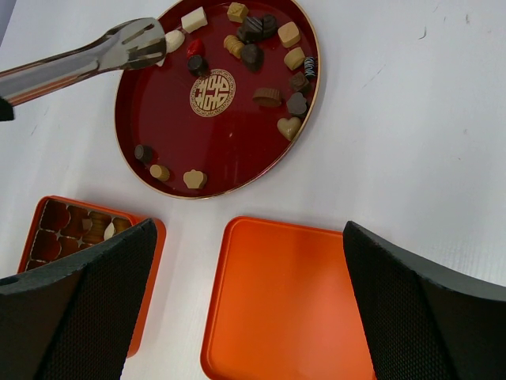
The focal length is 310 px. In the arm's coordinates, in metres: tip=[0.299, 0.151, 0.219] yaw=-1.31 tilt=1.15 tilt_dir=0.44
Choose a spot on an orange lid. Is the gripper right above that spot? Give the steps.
Orange lid: at (283, 318)
Where the gripper would land: (322, 248)
Error right in the image ≈ -0.047 m
Error up in the image ≈ -0.073 m
Image right, in the arm's axes = (cos(yaw), sin(yaw)) = (cos(-1.31), sin(-1.31)) = (0.258, -0.966)
Image up, in the arm's axes = (-sin(yaw), cos(yaw)) = (0.966, 0.258)
Move = error right * image right + error up * image up = -0.047 * (0.258, -0.966) + (-0.073) * (0.966, 0.258) = (-0.083, 0.027) m
New position = tip + move = (0.299, 0.151) + (-0.083, 0.027) = (0.216, 0.178) m
Length of the move = sqrt((-0.083)^2 + 0.027^2) = 0.087 m
Lined up (within 0.02 m)? 0.087 >= 0.02, so no
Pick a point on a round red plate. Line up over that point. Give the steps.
Round red plate: at (234, 144)
Where the gripper would land: (322, 248)
Error right in the image ≈ -0.104 m
Error up in the image ≈ 0.131 m
Image right, in the arm's axes = (cos(yaw), sin(yaw)) = (cos(-1.31), sin(-1.31)) = (0.258, -0.966)
Image up, in the arm's axes = (-sin(yaw), cos(yaw)) = (0.966, 0.258)
Move = error right * image right + error up * image up = -0.104 * (0.258, -0.966) + 0.131 * (0.966, 0.258) = (0.100, 0.134) m
New position = tip + move = (0.299, 0.151) + (0.100, 0.134) = (0.399, 0.285) m
Length of the move = sqrt(0.100^2 + 0.134^2) = 0.167 m
Lined up to begin with (within 0.02 m)? 0.167 >= 0.02, so no
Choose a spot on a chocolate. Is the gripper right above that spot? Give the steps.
Chocolate: at (251, 55)
Where the gripper would land: (322, 248)
Error right in the image ≈ -0.072 m
Error up in the image ≈ 0.241 m
Image right, in the arm's axes = (cos(yaw), sin(yaw)) = (cos(-1.31), sin(-1.31)) = (0.258, -0.966)
Image up, in the arm's axes = (-sin(yaw), cos(yaw)) = (0.966, 0.258)
Move = error right * image right + error up * image up = -0.072 * (0.258, -0.966) + 0.241 * (0.966, 0.258) = (0.214, 0.132) m
New position = tip + move = (0.299, 0.151) + (0.214, 0.132) = (0.513, 0.283) m
Length of the move = sqrt(0.214^2 + 0.132^2) = 0.251 m
Lined up (within 0.02 m)? 0.251 >= 0.02, so no
